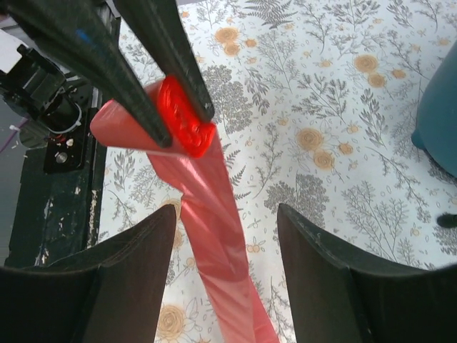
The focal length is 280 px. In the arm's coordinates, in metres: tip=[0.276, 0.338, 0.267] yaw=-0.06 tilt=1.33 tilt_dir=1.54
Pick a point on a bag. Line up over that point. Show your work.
Bag: pixel (210, 217)
Where the gripper would land: (228, 217)
Gap right in the picture ≈ -0.011 m
Gap up in the picture ≈ 0.001 m
Picture right, in the arm's axes = (cos(yaw), sin(yaw)) = (cos(-0.06), sin(-0.06)) = (0.998, -0.060)
Picture up, in the arm's axes = (-sin(yaw), cos(yaw)) = (0.060, 0.998)
Move = gap right * picture right + gap up * picture up = -0.011 * (0.998, -0.060) + 0.001 * (0.060, 0.998) = (-0.011, 0.002) m
New position = tip + move = (0.276, 0.338) + (-0.011, 0.002) = (0.265, 0.340) m
Distance to move = sqrt((-0.011)^2 + 0.002^2) = 0.011 m
Lined up to begin with (within 0.02 m)? 0.011 < 0.02, so yes
